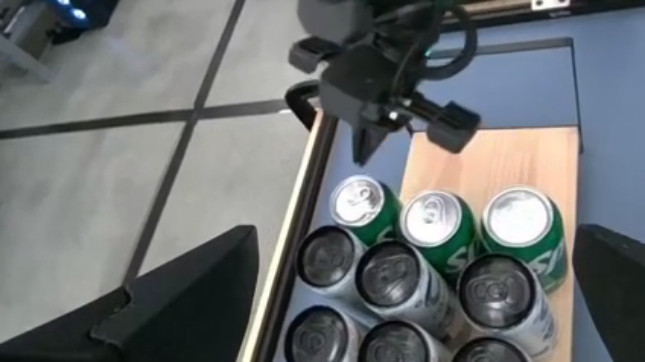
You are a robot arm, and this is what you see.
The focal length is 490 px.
The cans at (405,288) is how far from the spot at pixel (155,154)? No need to be exact.
Answer: Approximately 6 feet.
The spot at pixel (3,137) is how far from the spot at pixel (438,308)? No need to be exact.
Answer: Approximately 10 feet.
The spot at pixel (594,210) is how far from the spot at pixel (12,216)? No need to be exact.
Answer: Approximately 8 feet.
The spot at pixel (73,41) is how far from the spot at pixel (46,288)? No need to be exact.
Answer: Approximately 5 feet.
is the cans at (405,288) behind the spot at pixel (12,216) depth-wise
(yes/no)
Answer: no
What's the distance from my viewpoint to the spot at pixel (3,137)? No need to be exact.
Answer: About 9 feet.
Guess how far the spot at pixel (73,41) is from the lens. No need to be exact.
Answer: Around 10 feet.
Which one is more distant from the lens: the spot at pixel (155,154) or the spot at pixel (594,210)?
Answer: The spot at pixel (155,154) is more distant.
